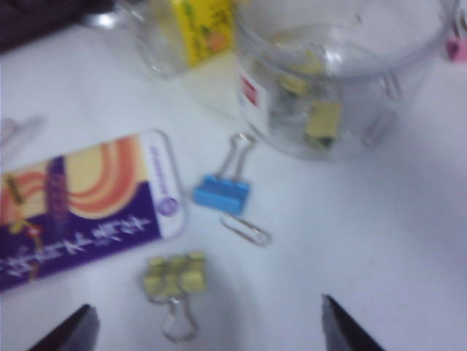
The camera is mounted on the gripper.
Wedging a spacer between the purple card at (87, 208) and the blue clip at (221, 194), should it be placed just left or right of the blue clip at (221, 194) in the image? left
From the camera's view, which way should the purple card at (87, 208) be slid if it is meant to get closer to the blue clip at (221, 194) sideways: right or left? right
